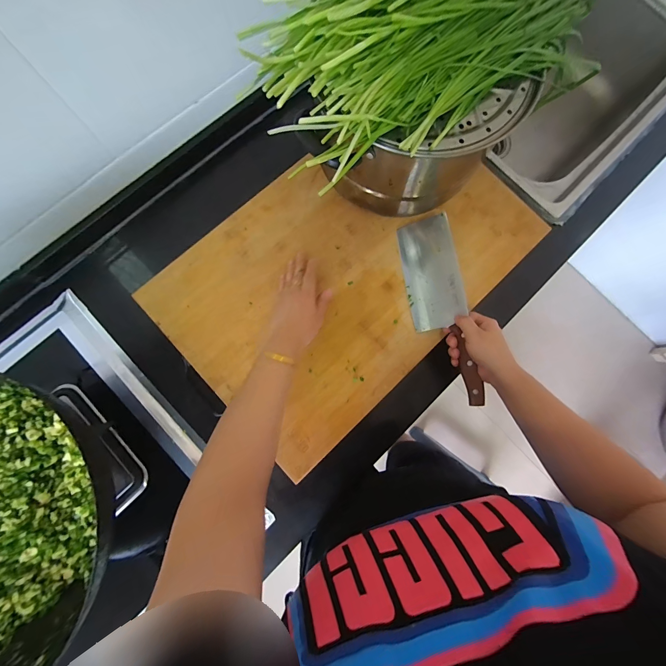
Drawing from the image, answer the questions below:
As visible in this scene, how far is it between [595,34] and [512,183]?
1.987ft

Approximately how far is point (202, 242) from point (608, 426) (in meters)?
1.905

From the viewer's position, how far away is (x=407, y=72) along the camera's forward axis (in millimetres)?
305

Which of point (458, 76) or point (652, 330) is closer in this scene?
point (458, 76)

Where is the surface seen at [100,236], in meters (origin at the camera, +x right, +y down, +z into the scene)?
(-0.392, -0.162, 0.502)

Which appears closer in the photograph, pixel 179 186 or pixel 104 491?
pixel 104 491

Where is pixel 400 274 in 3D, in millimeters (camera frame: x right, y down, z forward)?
(111, -97, 488)

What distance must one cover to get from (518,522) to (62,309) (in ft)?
2.134

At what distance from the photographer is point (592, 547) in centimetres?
19.1

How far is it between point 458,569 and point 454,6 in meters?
0.497

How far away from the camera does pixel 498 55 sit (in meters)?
0.327

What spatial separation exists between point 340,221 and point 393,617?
483mm

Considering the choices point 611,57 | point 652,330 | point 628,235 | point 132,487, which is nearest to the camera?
point 132,487

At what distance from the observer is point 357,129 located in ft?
1.005

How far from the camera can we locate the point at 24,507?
1.074 ft

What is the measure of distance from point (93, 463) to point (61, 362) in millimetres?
255

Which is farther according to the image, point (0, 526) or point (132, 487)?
point (132, 487)

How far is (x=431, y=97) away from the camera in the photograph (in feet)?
1.050

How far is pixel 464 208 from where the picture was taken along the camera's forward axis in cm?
50.7

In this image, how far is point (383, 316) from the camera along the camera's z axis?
1.583 ft

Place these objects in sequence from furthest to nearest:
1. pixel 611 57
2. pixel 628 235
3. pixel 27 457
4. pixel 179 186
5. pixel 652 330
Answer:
1. pixel 652 330
2. pixel 628 235
3. pixel 611 57
4. pixel 179 186
5. pixel 27 457

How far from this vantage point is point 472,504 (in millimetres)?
246

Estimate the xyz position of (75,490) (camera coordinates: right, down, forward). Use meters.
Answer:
(-0.286, 0.174, 0.330)
